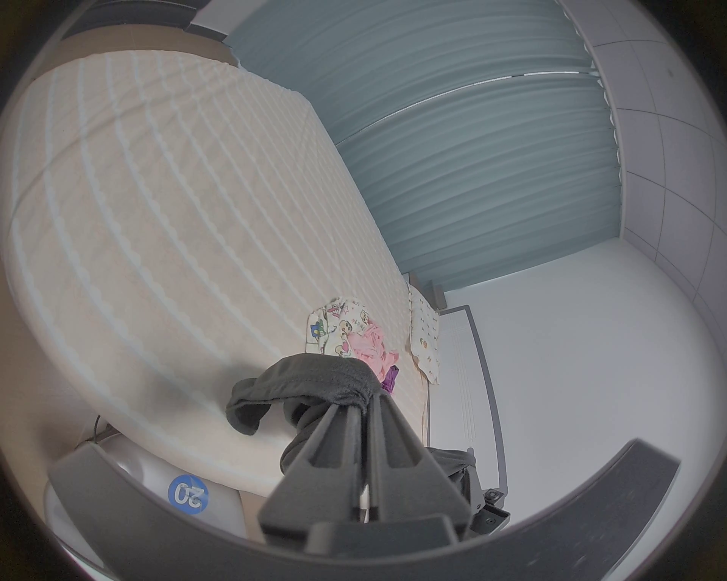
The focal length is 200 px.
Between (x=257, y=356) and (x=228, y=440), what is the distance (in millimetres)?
155

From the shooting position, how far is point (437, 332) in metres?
1.545

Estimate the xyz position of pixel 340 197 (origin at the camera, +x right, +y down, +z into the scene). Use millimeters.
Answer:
(-106, -454, 904)

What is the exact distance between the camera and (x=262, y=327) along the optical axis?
35.7 cm

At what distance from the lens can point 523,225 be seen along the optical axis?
1401 mm

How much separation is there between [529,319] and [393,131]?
1.769 meters

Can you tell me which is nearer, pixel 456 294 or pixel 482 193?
pixel 482 193

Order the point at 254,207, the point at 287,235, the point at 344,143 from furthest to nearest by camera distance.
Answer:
1. the point at 344,143
2. the point at 287,235
3. the point at 254,207

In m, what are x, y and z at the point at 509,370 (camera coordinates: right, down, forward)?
(0.983, 0.533, 1.066)

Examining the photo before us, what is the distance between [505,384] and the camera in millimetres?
1010

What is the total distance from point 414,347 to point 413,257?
0.989 metres

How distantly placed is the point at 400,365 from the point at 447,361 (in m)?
0.606

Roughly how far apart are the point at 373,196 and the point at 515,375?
170.4cm

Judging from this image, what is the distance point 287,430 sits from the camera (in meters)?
0.324

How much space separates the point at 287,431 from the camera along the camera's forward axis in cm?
32.3

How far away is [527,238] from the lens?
1.459 meters

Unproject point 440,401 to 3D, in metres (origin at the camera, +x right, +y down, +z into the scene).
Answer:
(0.515, 0.739, 1.144)

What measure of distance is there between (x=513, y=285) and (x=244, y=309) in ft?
6.755

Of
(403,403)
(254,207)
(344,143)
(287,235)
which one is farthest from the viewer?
(344,143)

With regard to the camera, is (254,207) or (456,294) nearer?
(254,207)

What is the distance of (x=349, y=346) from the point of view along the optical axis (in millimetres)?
510

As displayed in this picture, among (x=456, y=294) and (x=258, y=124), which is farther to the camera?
(x=456, y=294)

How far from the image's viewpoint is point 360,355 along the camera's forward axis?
20.86 inches
